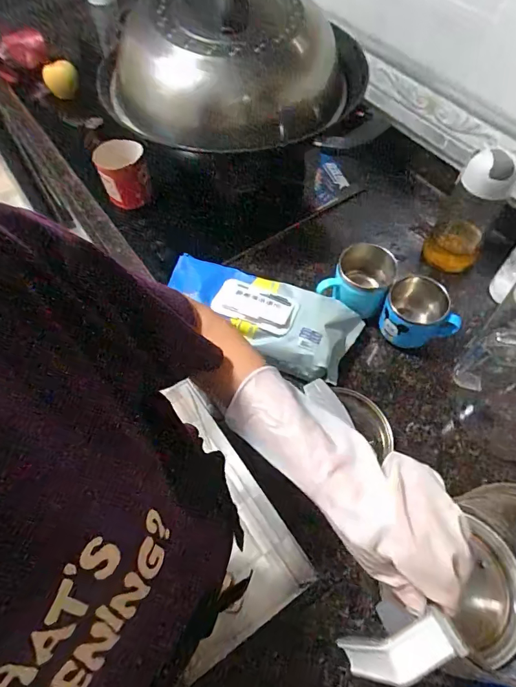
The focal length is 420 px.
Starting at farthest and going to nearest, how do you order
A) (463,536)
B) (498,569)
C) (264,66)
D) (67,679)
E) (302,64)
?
(302,64) → (264,66) → (498,569) → (463,536) → (67,679)

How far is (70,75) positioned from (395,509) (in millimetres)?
993

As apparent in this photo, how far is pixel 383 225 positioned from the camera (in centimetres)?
74.5

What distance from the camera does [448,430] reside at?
1.890 ft

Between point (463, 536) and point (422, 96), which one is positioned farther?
point (422, 96)

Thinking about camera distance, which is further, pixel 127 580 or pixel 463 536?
pixel 463 536

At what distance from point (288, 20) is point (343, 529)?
25.07 inches

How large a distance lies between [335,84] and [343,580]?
0.702m

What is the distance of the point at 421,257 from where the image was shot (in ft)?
2.424

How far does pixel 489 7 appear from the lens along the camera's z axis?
573 millimetres

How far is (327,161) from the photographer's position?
78.2 centimetres

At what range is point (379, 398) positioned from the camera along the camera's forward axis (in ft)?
1.964

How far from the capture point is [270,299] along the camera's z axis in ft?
1.899

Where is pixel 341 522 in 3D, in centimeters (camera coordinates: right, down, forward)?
(6.3, 13.7, 32.4)

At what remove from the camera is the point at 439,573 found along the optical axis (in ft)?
0.970

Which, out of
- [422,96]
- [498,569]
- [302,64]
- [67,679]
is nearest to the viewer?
[67,679]

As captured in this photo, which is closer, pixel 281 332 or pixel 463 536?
pixel 463 536

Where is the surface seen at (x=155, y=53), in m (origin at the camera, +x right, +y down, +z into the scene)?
(-0.129, -0.364, 0.533)

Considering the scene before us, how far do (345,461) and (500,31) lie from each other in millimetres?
630

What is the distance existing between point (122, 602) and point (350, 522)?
167 millimetres

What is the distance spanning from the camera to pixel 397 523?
1.010ft

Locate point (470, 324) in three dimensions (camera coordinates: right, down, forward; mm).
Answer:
(297, -27, 592)

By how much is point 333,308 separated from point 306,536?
29.1 cm
